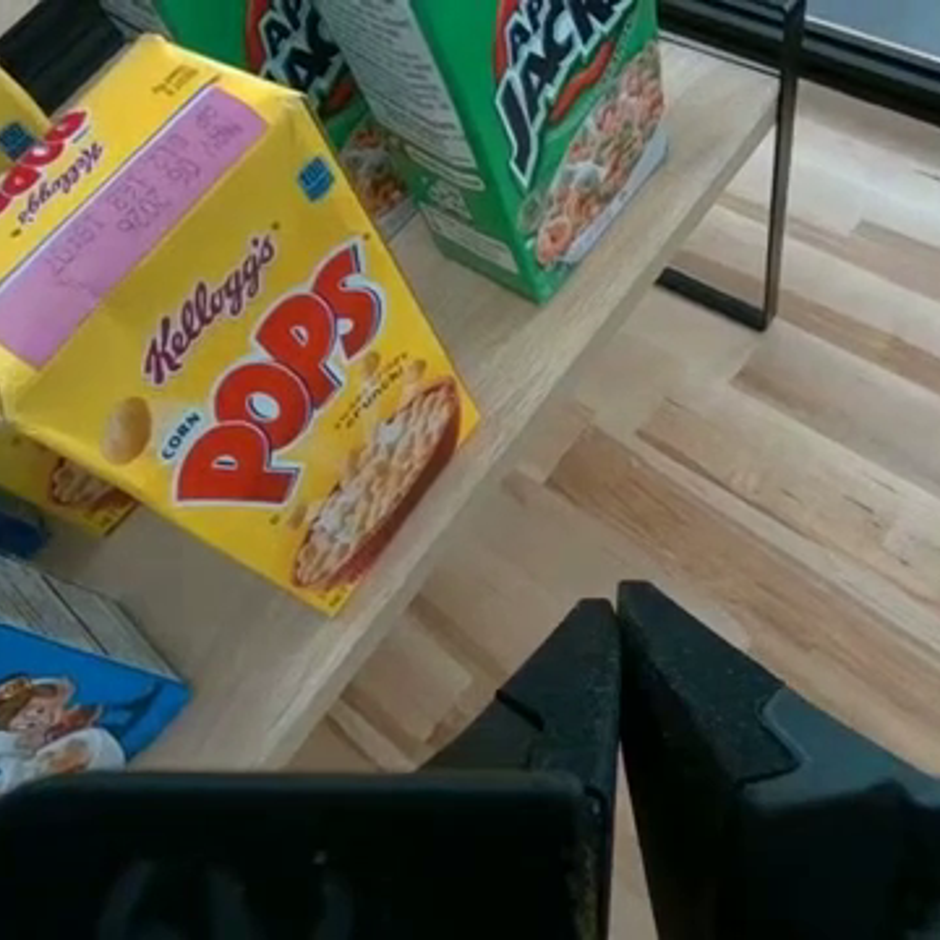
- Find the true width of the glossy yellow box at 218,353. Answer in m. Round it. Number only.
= 0.07
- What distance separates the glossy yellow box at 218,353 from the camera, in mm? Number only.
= 158
